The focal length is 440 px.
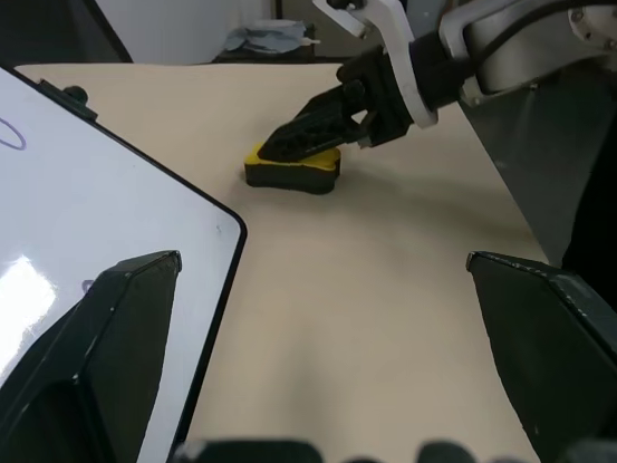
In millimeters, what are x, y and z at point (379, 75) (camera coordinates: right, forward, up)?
(46, 287, 102)

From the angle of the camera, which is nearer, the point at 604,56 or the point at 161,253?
the point at 161,253

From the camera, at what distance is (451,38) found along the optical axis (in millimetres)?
266

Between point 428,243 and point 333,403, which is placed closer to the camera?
point 333,403

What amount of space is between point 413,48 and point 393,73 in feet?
0.06

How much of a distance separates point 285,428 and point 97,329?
0.479ft

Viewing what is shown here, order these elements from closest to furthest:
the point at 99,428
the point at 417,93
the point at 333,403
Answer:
the point at 99,428, the point at 333,403, the point at 417,93

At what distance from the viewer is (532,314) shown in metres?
0.08

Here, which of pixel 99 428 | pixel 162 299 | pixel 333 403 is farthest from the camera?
pixel 333 403

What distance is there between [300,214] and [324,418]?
6.12 inches

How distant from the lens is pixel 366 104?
299mm

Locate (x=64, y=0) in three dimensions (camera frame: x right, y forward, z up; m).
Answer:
(-0.466, 0.800, 0.442)

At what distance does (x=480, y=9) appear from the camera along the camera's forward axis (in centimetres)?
26.3

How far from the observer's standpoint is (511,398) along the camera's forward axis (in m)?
0.08

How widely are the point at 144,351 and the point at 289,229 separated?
0.22 meters

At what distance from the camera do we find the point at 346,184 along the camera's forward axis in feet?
1.14

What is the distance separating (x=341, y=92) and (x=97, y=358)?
0.904 feet

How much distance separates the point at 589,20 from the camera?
0.23 meters

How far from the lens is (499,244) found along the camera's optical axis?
29.7cm

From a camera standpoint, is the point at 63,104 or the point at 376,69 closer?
the point at 63,104

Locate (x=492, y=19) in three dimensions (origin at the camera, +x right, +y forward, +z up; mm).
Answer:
(107, 256, 124)

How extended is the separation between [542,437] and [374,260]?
205 mm

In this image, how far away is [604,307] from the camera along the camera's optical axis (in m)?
0.07
